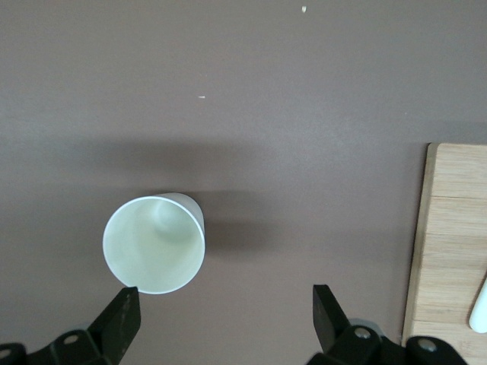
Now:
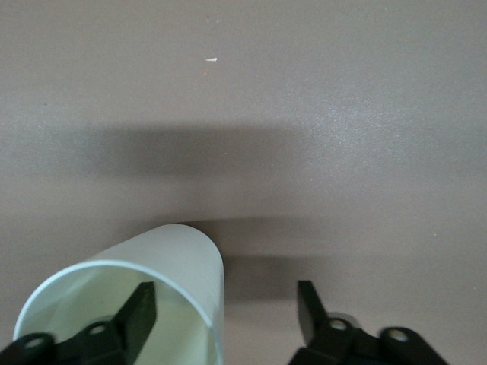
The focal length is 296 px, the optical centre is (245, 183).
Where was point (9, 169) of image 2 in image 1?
[70, 156]
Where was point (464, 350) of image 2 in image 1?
[344, 273]
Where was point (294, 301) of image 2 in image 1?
[246, 243]
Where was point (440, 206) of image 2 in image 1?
[331, 187]
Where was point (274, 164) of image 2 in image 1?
[236, 160]
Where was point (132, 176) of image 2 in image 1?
[150, 163]
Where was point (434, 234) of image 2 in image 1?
[328, 204]
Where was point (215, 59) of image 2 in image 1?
[204, 97]
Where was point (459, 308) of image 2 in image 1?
[342, 248]
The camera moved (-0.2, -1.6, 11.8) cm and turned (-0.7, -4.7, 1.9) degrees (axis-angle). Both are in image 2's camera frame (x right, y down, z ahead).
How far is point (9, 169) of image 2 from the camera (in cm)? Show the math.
Same point in image 1: (70, 156)
Lens distortion: small
Without the rotation = (70, 156) rotated by (0.7, 4.7, -1.9) degrees = (100, 159)
Disparity in x = 100 - 9 = 91 px
Pixels from centre = 100 - 245 = -145 px
Depth = (focal length * move right - pixels from centre * move ahead) / disparity = (296 * (-0.2) - (-145) * 11.8) / 91 = (-59.2 - (-1711)) / 91 = 1651.8 / 91 = 18.2 cm
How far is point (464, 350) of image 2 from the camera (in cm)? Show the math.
Same point in image 1: (344, 273)
Lens distortion: small
Without the rotation = (344, 273) rotated by (0.7, 4.7, -1.9) degrees = (374, 268)
Disparity in x = 374 - 464 = -90 px
Pixels from centre = 374 - 245 = 129 px
Depth = (focal length * move right - pixels from centre * move ahead) / disparity = (296 * (-0.2) - 129 * 11.8) / (-90) = (-59.2 - 1522.2) / (-90) = -1581.4 / (-90) = 17.6 cm
